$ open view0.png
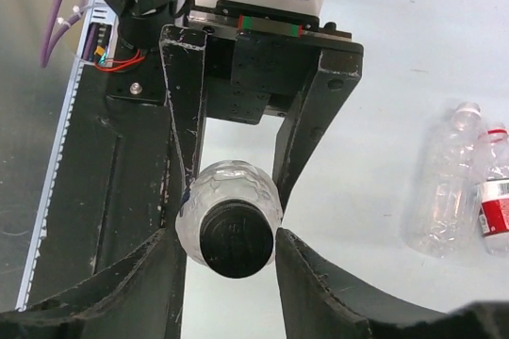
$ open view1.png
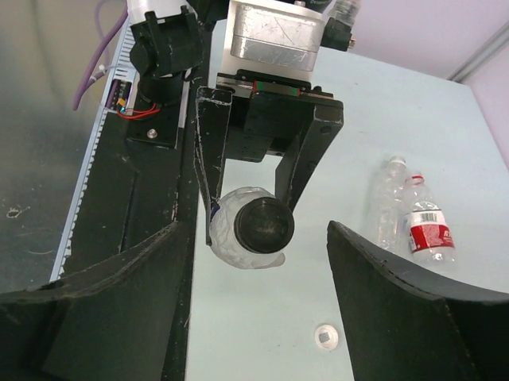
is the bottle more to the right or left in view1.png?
right
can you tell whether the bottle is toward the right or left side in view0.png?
right
